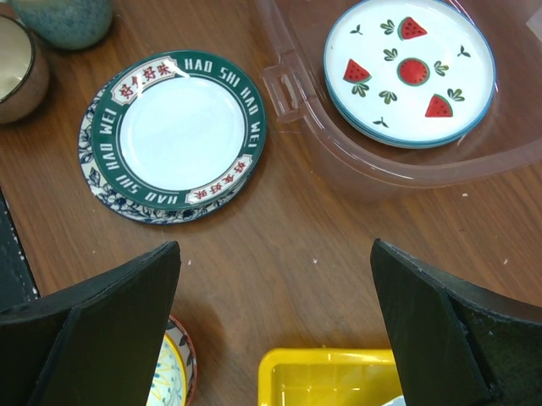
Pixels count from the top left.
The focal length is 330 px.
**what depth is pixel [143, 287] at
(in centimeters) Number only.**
10.9

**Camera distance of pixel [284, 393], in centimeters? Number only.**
32.7

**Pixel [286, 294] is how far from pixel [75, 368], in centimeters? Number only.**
30.1

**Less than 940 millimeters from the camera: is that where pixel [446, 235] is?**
Yes

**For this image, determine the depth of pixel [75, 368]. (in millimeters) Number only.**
73

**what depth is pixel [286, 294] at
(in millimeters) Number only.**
363

